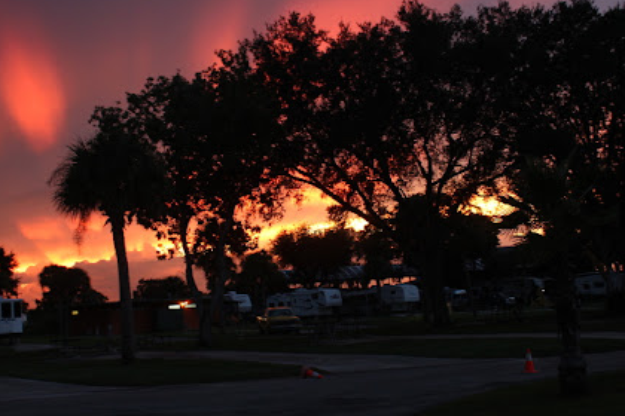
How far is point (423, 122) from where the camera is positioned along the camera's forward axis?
4428 centimetres

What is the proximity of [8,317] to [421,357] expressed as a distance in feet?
149

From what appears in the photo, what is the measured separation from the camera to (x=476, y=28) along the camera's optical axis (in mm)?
43644

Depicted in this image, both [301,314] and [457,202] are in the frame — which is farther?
[301,314]

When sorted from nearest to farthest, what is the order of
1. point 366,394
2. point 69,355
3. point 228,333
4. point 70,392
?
point 366,394 → point 70,392 → point 69,355 → point 228,333

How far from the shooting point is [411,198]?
161 feet

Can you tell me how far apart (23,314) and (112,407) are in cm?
5103

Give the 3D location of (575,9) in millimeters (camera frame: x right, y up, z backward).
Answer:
(14960, 11312, -43999)

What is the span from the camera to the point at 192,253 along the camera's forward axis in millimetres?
44073

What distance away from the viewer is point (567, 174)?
1571 centimetres

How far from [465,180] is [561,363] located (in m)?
33.6

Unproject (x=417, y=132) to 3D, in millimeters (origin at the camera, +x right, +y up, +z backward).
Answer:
(6074, 4349, -44645)

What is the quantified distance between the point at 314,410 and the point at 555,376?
6622 mm

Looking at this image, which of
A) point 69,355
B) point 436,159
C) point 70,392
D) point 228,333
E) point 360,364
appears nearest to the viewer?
point 70,392

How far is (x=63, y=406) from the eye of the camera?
56.5ft

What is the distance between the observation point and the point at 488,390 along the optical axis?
16271 mm

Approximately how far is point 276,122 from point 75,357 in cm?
1622

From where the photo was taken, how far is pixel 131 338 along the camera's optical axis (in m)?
30.8

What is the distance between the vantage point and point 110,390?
70.5 ft

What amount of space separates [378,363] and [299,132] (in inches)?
848

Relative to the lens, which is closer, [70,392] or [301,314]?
[70,392]

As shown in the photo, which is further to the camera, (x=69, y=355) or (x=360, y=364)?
(x=69, y=355)

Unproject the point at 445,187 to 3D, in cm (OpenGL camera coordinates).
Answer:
(827, 125, -4778)
